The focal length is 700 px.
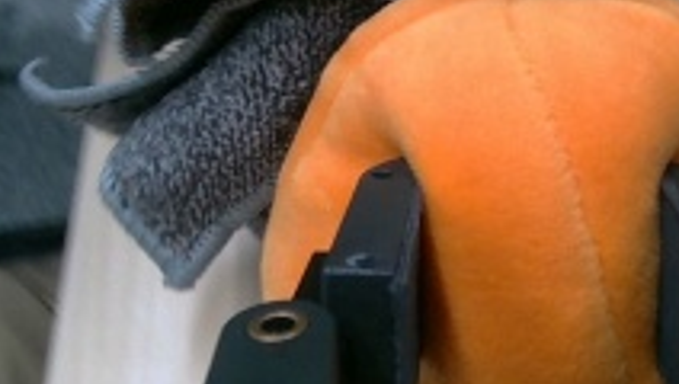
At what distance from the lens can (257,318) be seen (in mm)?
71

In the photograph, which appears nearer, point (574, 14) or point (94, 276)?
point (574, 14)

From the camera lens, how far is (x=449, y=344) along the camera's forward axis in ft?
0.28

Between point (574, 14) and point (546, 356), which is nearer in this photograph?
point (546, 356)

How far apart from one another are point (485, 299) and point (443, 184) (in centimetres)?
1.5

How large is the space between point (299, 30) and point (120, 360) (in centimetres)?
12.7

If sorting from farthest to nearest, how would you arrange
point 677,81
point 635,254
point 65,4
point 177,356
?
1. point 65,4
2. point 177,356
3. point 677,81
4. point 635,254

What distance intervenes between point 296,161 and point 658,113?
5.5 cm

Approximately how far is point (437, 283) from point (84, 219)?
7.85 inches

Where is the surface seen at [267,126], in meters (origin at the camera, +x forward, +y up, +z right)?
(0.153, 0.014, -0.015)

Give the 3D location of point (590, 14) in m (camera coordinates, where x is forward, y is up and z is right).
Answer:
(0.101, 0.027, 0.038)

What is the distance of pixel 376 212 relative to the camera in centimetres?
8.2

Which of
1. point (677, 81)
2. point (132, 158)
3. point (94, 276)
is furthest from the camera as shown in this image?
point (94, 276)

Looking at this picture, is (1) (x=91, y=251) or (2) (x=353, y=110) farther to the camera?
(1) (x=91, y=251)

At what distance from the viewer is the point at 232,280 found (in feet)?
0.78

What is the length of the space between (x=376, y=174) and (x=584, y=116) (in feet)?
0.11

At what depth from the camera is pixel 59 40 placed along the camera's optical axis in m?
1.39

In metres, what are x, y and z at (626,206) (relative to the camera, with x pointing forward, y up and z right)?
(0.079, -0.002, 0.034)

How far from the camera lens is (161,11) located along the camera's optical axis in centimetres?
15.2

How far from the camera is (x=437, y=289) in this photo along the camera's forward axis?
85mm

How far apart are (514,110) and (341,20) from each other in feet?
0.18

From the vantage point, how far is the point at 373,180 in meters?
0.09

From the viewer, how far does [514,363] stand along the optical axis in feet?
0.27
